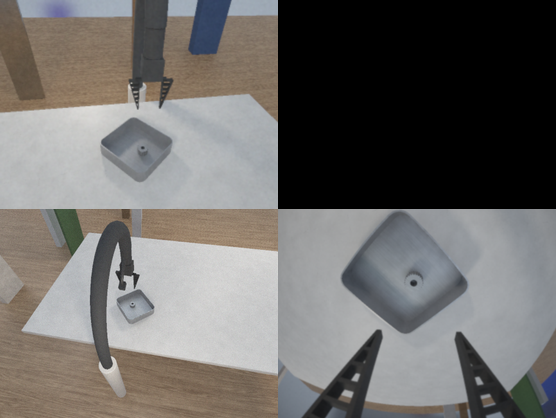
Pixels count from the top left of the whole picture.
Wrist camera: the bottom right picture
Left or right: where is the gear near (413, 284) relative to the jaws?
left
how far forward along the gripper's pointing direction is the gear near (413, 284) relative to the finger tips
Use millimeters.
~174 mm
